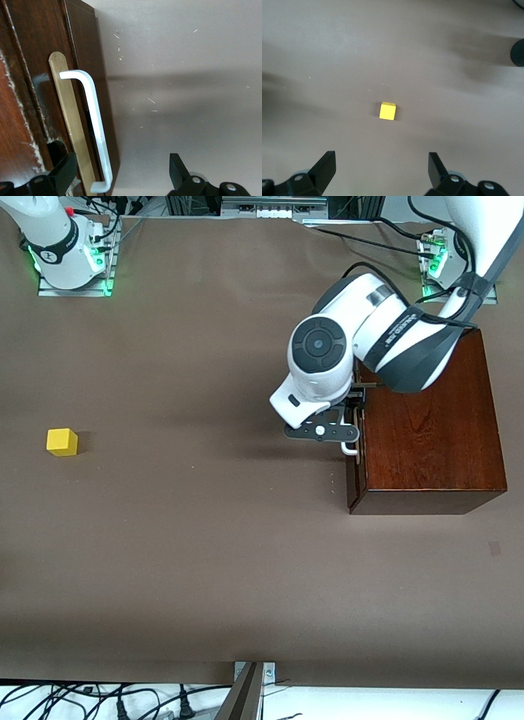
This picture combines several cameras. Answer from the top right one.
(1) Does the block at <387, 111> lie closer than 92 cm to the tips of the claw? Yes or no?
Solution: yes
